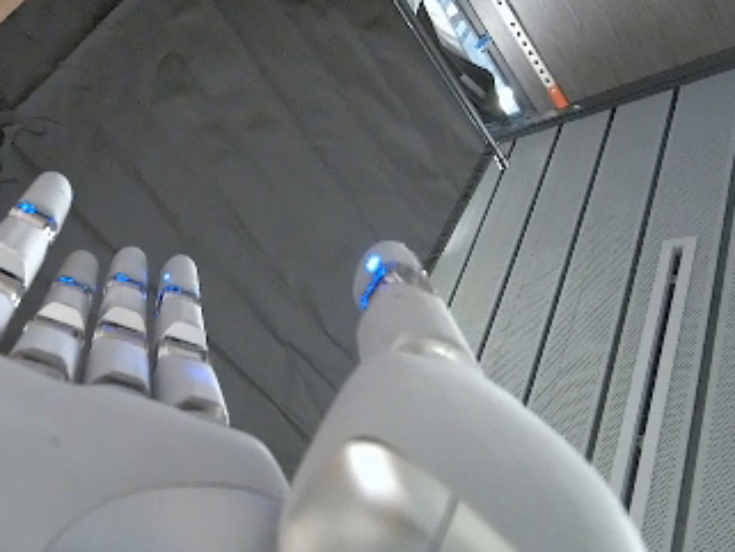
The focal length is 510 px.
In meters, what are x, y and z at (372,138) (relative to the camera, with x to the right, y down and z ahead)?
(0.000, -0.249, 1.032)

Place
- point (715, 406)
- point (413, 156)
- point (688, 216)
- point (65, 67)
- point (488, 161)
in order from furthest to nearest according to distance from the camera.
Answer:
point (688, 216) → point (715, 406) → point (488, 161) → point (413, 156) → point (65, 67)

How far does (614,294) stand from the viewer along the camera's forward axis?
72.28 inches

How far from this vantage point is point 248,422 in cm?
85.3

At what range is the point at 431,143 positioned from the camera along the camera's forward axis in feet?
3.795

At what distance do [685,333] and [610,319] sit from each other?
0.578 ft

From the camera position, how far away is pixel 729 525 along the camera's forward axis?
136.8 centimetres

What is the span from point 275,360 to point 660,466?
3.465 feet

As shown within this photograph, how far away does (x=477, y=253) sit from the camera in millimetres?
2260

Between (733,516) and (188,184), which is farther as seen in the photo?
(733,516)

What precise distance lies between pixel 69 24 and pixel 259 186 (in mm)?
381

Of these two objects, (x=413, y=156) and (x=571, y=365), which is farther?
(x=571, y=365)

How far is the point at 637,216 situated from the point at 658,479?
32.14 inches

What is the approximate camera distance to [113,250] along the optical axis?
672mm

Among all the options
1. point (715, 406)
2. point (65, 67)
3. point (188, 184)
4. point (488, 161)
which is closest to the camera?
point (65, 67)

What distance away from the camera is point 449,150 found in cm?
120.3

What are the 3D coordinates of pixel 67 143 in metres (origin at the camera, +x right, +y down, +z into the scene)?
(-0.411, -0.172, 0.617)

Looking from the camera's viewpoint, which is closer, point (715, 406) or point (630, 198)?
point (715, 406)

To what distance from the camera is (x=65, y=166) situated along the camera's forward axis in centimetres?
61.4

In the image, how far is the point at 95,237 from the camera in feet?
2.129

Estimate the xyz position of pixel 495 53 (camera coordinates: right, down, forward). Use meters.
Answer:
(0.473, -0.826, 2.254)

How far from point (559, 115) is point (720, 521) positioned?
5.027ft
